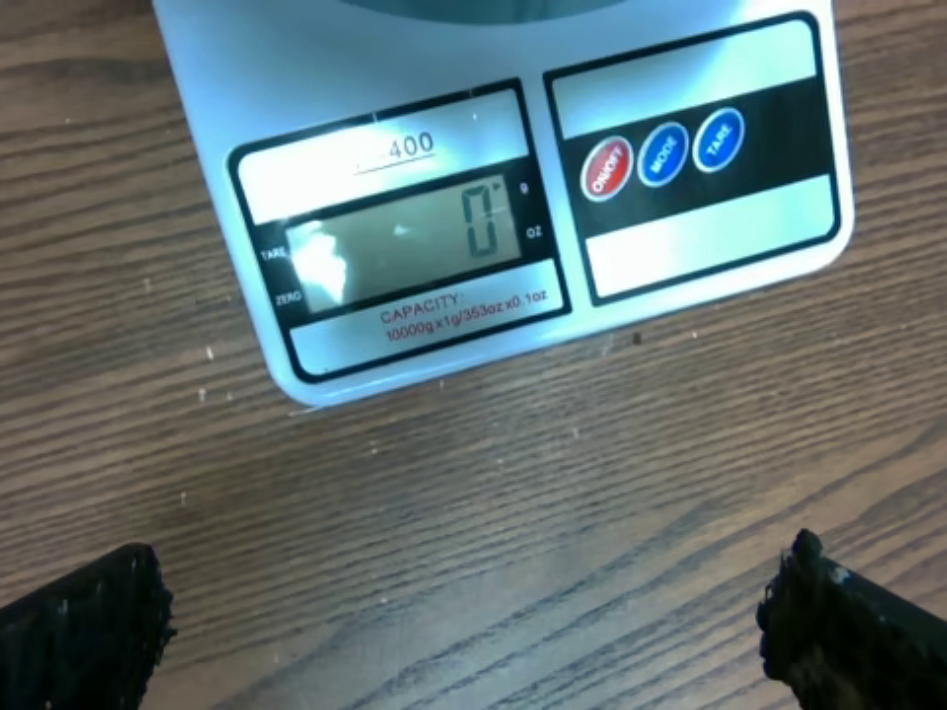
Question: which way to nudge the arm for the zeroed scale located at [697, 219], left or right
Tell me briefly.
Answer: Hmm, right.

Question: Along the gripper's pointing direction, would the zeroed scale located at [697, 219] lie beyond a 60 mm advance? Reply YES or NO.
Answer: YES

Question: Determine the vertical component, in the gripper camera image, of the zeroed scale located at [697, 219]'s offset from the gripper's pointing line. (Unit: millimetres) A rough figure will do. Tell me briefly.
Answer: Moving 33 mm up aligns it.

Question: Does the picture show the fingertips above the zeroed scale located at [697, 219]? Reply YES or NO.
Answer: NO.

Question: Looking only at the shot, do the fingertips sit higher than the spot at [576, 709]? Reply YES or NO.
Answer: YES.

